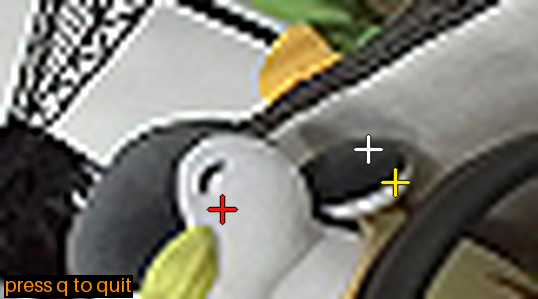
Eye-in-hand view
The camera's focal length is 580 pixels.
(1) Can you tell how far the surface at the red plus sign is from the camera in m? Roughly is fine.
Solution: 0.25
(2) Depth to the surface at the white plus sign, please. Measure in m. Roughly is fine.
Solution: 0.29
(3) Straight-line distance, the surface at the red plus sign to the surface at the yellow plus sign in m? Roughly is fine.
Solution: 0.08
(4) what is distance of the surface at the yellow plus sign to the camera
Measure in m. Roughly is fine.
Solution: 0.28
